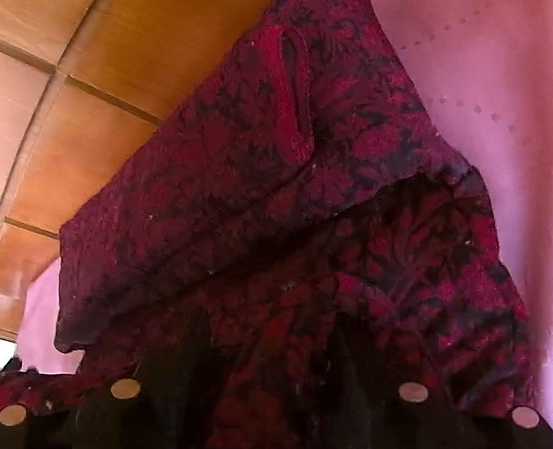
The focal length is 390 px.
**Please report the distance between the lens and point (542,171). No need to be exact.**
5 inches

**Need depth of point (218,261) from the camera. No need to be exact.**
9 inches

**What depth does the camera see point (350,244) at? No need to be exact.**
6 inches

**Point (95,232) closer than point (317,176)? Return a boolean.**
false

**From where the camera sits, does point (250,260) lie nearer than point (95,95)? Return a boolean.**
true

